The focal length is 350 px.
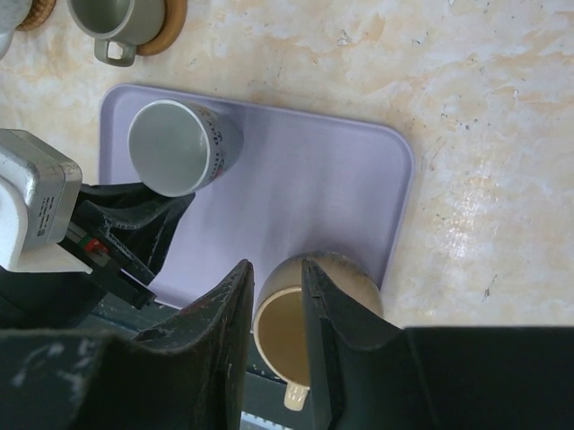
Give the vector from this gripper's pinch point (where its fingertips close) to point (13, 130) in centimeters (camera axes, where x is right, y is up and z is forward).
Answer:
(-11.5, 5.8, 0.2)

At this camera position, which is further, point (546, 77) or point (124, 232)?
point (546, 77)

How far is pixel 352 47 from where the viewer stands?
0.935 ft

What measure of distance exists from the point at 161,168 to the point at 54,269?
0.410 feet

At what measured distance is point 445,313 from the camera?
0.313 metres

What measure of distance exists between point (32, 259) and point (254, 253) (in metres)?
0.212

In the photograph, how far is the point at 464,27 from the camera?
26.1 cm

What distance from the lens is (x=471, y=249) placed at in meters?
0.295

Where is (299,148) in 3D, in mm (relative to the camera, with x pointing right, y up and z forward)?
(11, 62, 313)

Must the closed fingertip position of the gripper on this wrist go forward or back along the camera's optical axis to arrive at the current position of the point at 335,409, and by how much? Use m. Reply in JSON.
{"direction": "back", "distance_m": 0.086}

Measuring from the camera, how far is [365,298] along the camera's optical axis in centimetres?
25.0

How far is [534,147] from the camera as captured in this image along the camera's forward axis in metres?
0.266

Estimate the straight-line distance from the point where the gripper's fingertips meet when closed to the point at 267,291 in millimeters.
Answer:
124

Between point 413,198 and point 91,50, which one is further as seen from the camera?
point 91,50

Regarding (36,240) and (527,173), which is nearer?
(36,240)

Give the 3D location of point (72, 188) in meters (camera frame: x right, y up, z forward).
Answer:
(-0.096, 0.013, 0.156)

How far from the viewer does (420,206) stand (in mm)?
298

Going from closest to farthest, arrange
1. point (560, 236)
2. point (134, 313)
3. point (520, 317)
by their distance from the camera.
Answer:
point (560, 236), point (520, 317), point (134, 313)

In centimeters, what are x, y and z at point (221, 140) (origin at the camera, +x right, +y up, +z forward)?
(-4.9, 5.9, 26.5)

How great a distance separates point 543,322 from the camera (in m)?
0.292

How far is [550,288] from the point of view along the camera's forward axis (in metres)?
0.285

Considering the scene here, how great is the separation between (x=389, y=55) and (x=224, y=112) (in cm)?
15.0

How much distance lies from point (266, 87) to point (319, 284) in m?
0.244

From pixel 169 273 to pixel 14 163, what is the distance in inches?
10.35

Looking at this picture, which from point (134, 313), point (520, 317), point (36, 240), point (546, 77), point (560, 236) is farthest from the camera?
point (134, 313)

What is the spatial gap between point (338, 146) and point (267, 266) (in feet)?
0.440

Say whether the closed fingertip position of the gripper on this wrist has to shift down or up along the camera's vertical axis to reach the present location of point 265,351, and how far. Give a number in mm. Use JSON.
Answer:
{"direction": "down", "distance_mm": 81}
